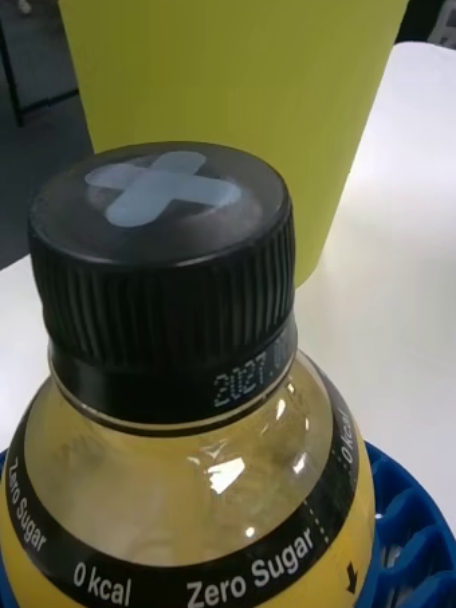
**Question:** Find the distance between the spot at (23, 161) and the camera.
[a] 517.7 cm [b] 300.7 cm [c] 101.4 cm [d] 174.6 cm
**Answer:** [d] 174.6 cm

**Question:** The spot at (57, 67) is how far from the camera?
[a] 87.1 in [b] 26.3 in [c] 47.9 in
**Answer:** [a] 87.1 in

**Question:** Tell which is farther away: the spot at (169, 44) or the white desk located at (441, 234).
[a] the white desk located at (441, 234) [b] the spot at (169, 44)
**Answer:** [a] the white desk located at (441, 234)

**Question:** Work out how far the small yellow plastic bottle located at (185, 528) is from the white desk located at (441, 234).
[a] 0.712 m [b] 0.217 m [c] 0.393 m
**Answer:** [c] 0.393 m

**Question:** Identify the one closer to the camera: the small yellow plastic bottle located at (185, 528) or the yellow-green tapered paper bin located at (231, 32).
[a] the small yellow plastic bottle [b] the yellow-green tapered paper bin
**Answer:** [a] the small yellow plastic bottle

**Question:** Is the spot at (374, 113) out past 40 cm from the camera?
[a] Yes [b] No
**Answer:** [a] Yes

